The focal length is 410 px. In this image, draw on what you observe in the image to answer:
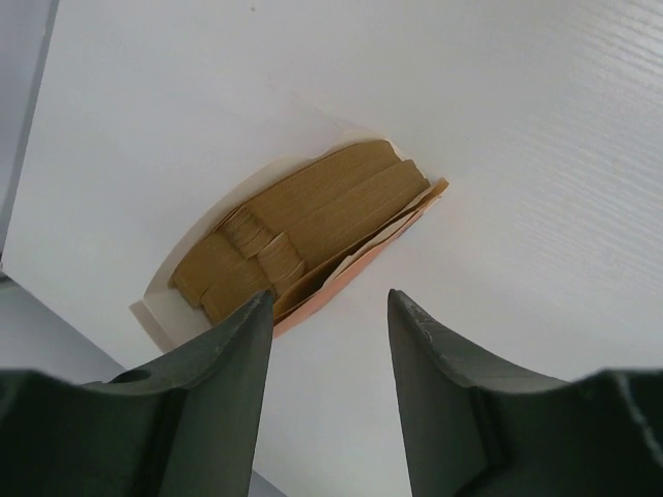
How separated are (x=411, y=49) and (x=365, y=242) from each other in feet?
0.459

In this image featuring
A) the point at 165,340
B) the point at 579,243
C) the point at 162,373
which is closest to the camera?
the point at 162,373

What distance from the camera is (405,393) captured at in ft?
0.378

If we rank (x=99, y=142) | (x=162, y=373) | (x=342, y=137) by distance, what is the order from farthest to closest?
(x=99, y=142), (x=342, y=137), (x=162, y=373)

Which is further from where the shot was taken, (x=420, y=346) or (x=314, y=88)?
(x=314, y=88)

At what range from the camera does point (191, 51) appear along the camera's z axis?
0.309m

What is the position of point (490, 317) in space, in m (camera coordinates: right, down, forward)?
(0.104, 0.044, 0.270)

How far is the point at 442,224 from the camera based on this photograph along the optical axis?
27.0 cm

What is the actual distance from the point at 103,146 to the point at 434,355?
366 mm

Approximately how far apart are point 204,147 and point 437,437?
0.294m

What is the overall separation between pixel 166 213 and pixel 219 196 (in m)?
0.056

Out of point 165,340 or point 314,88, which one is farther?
point 314,88

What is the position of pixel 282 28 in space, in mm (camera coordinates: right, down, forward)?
(-37, -157, 282)

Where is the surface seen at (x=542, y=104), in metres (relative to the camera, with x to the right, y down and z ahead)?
(0.123, -0.088, 0.239)

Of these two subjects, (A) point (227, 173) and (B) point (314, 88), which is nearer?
(B) point (314, 88)

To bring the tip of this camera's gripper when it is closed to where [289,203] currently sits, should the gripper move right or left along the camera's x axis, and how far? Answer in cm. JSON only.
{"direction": "left", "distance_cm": 2.1}

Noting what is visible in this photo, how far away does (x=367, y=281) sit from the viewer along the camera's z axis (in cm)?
29.3

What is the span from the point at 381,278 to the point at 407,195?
0.251 ft

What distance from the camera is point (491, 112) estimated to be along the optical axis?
0.248 m

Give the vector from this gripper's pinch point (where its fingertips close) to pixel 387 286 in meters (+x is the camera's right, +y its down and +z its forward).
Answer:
(0.040, 0.007, 0.140)

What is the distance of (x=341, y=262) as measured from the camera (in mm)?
197

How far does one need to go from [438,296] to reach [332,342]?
3.53 inches

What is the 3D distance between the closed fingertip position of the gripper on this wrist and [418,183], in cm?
12.8

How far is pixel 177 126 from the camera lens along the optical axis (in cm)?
32.4

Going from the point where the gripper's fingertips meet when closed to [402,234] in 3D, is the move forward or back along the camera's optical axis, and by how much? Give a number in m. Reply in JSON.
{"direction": "forward", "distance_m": 0.129}

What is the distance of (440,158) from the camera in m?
0.263

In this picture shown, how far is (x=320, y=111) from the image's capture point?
284 mm
